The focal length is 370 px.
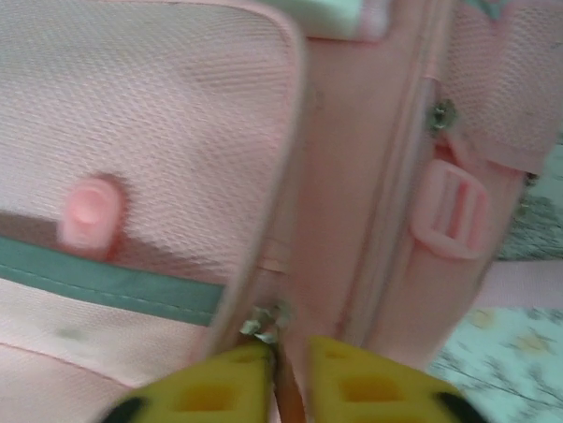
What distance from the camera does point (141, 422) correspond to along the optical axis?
59 millimetres

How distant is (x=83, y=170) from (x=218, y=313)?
0.159 feet

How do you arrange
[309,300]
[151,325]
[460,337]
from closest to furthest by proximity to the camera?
[151,325] → [309,300] → [460,337]

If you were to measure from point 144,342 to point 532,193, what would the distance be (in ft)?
0.721

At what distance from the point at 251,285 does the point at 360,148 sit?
0.174 ft

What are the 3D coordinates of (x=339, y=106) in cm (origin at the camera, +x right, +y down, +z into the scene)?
(1.7, -3.2, 11.0)

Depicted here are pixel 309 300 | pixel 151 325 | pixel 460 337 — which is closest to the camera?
pixel 151 325

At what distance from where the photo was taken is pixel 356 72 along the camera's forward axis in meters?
0.111

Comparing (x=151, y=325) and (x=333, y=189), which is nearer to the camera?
(x=151, y=325)

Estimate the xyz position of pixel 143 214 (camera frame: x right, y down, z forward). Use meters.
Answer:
(-0.033, 0.001, 0.087)

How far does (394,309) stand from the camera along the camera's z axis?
116 millimetres

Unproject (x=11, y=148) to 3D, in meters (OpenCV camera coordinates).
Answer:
(-0.068, -0.016, 0.092)

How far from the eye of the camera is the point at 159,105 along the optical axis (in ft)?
0.302

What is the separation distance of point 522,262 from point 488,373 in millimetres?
65

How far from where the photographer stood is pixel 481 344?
0.200 metres

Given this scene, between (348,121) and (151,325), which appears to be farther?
(348,121)

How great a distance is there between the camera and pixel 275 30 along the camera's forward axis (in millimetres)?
96

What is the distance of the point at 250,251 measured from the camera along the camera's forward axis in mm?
84

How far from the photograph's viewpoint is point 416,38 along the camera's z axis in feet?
0.365

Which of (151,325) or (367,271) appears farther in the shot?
(367,271)

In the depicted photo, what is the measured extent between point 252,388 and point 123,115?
0.233 ft

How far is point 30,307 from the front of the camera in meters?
0.087
